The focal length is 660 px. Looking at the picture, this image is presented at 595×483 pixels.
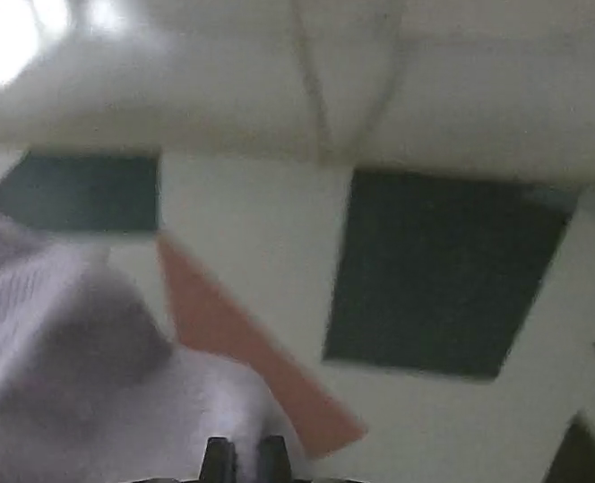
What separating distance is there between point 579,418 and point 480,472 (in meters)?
0.039

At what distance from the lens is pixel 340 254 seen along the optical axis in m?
0.259

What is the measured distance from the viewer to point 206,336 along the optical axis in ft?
0.760

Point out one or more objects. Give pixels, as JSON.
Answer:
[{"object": "white cable", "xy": [307, 54]}]

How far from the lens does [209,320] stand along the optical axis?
0.780ft

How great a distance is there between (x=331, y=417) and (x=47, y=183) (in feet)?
0.623

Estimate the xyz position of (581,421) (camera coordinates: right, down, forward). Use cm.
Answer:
(9.0, 5.5, 19.5)

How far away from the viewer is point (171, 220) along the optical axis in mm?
281

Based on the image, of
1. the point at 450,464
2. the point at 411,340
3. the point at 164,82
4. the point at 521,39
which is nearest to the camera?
the point at 450,464

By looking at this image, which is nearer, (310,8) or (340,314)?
(340,314)

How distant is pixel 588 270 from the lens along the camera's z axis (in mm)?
246

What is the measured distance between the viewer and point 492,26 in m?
0.274

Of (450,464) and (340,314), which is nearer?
(450,464)

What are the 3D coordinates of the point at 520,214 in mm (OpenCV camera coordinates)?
(93, -12, 273)

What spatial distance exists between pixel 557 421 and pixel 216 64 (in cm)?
21.7

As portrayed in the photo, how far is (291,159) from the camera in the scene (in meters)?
0.311

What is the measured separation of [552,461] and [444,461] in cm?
3.4

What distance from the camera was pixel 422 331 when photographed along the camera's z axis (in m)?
0.228
